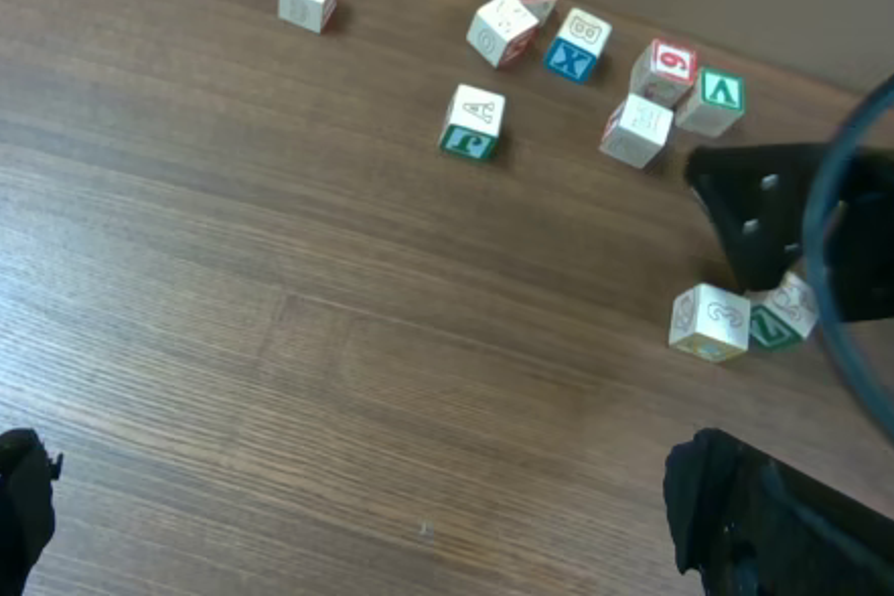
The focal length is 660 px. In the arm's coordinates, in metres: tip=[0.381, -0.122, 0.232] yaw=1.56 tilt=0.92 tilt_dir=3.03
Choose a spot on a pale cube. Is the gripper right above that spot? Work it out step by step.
Pale cube: pixel (637, 130)
Spot straight below the gripper: (296, 526)
Error right in the picture ≈ 0.193 m
Error up in the picture ≈ 0.223 m
Picture right, in the arm's axes = (cos(yaw), sin(yaw)) = (cos(1.56), sin(1.56)) = (0.011, 1.000)
Picture up, in the arm's axes = (-sin(yaw), cos(yaw)) = (-1.000, 0.011)
Move = error right * picture right + error up * picture up = 0.193 * (0.011, 1.000) + 0.223 * (-1.000, 0.011) = (-0.221, 0.195) m
Goal = tip + move = (0.381, -0.122) + (-0.221, 0.195) = (0.160, 0.073) m
Length of the move = sqrt((-0.221)^2 + 0.195^2) = 0.295 m
Lined up (within 0.02 m)? 0.295 >= 0.02, so no
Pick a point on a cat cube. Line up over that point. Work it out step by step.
Cat cube: pixel (501, 31)
Spot straight below the gripper: (296, 526)
Error right in the picture ≈ 0.112 m
Error up in the picture ≈ 0.291 m
Picture right, in the arm's axes = (cos(yaw), sin(yaw)) = (cos(1.56), sin(1.56)) = (0.011, 1.000)
Picture up, in the arm's axes = (-sin(yaw), cos(yaw)) = (-1.000, 0.011)
Move = error right * picture right + error up * picture up = 0.112 * (0.011, 1.000) + 0.291 * (-1.000, 0.011) = (-0.290, 0.115) m
Goal = tip + move = (0.381, -0.122) + (-0.290, 0.115) = (0.091, -0.007) m
Length of the move = sqrt((-0.290)^2 + 0.115^2) = 0.312 m
Lined up to begin with (within 0.02 m)? 0.312 >= 0.02, so no
